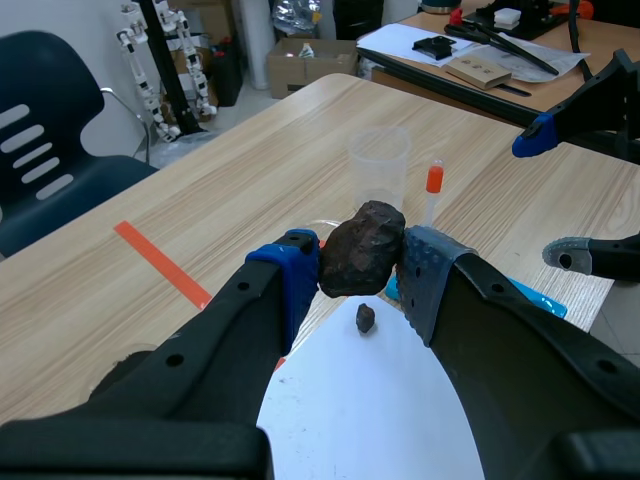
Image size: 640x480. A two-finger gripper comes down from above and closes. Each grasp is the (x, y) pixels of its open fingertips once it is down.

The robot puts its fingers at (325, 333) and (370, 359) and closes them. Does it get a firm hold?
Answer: No

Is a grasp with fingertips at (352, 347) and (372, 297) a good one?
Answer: Yes

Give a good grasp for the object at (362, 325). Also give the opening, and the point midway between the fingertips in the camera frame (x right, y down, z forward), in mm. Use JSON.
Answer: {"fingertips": [[347, 313], [381, 331]], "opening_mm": 39, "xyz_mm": [41, 76, 396]}

